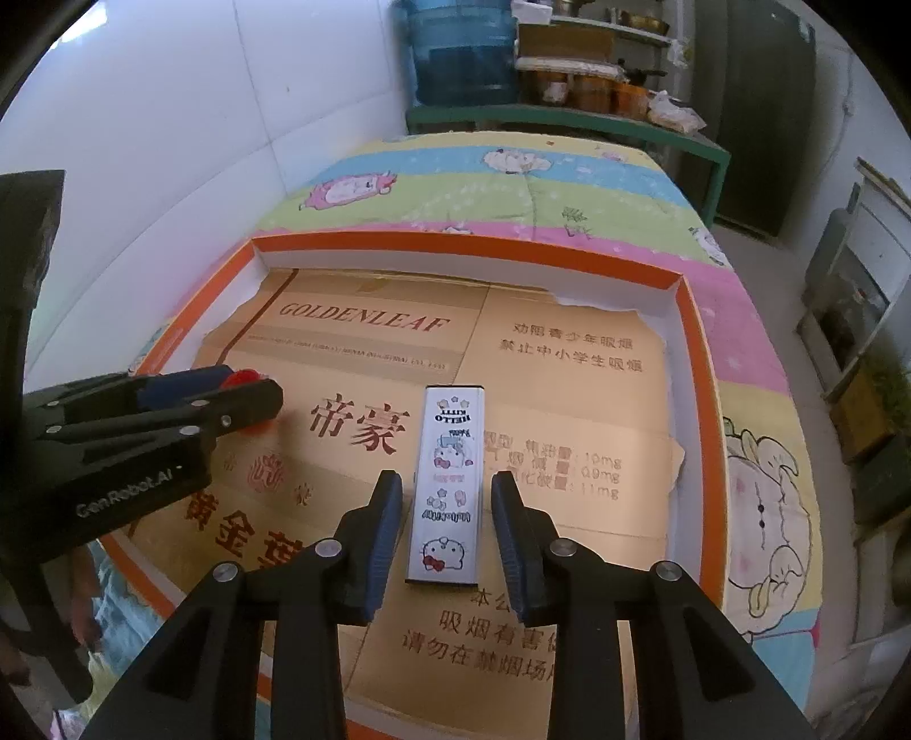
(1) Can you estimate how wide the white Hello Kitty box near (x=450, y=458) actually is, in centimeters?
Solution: 2.4 cm wide.
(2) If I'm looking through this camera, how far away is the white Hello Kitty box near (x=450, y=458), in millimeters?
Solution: I'd say 126 mm.
